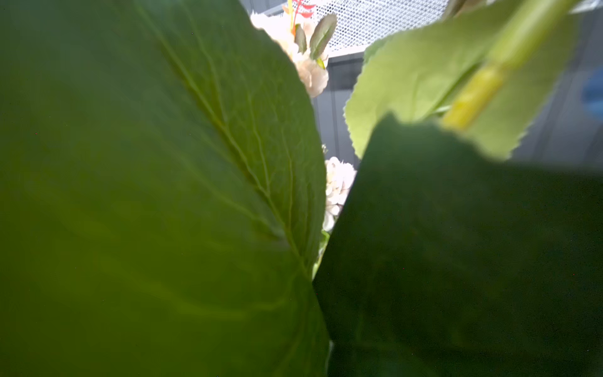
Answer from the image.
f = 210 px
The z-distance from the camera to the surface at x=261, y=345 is 0.058 m.
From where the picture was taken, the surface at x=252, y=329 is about 0.058 m away.
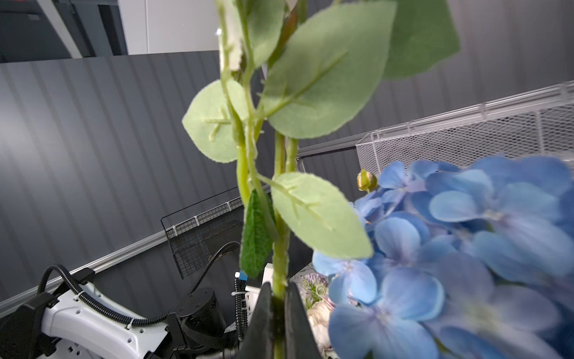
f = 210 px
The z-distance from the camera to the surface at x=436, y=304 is 0.090 m.
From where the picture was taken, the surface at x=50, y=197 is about 0.557 m away.
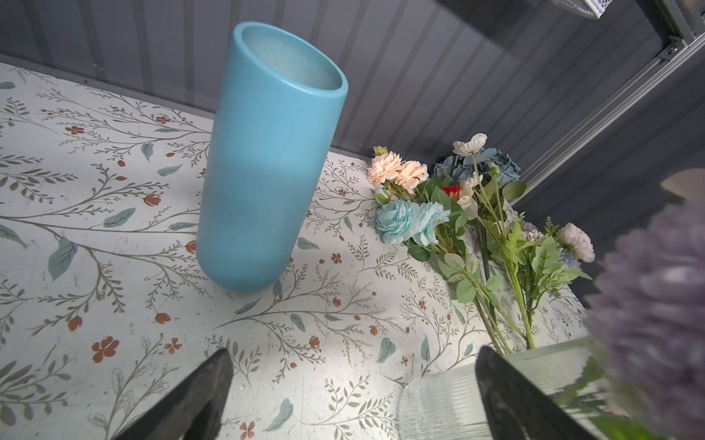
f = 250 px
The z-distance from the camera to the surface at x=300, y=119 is 0.142 m.
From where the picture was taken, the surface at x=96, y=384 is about 0.183 m away.
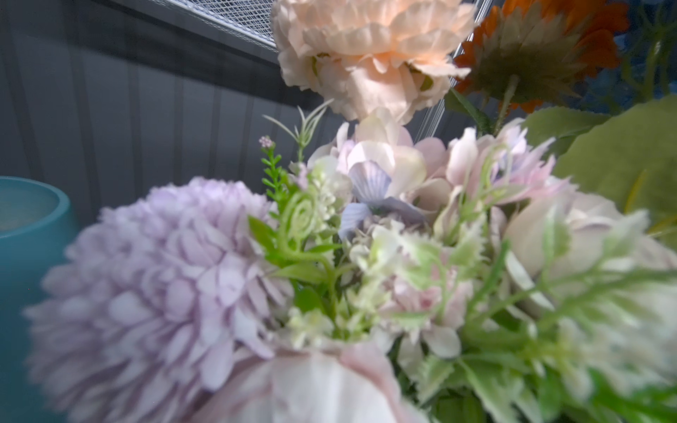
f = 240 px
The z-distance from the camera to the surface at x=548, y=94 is 0.188 m.
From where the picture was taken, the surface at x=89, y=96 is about 0.335 m away.
